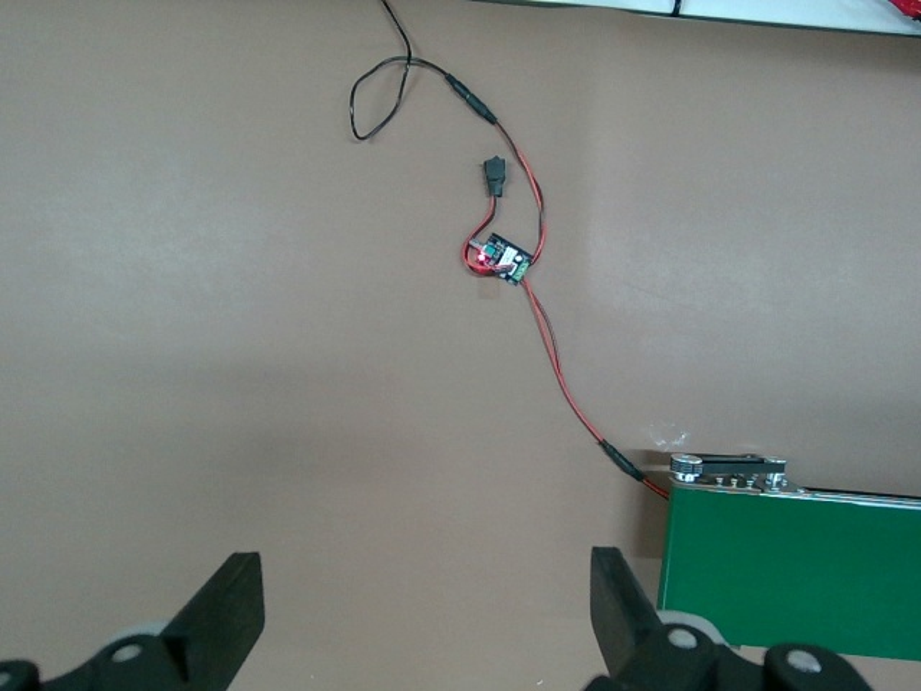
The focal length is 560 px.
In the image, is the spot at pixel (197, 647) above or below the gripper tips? below
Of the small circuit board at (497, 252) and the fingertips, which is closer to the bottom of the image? the fingertips
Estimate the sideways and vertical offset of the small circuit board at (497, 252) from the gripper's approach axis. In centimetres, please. right: 4 centimetres and up: 13 centimetres
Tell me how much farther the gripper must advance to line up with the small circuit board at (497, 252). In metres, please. about 0.41 metres
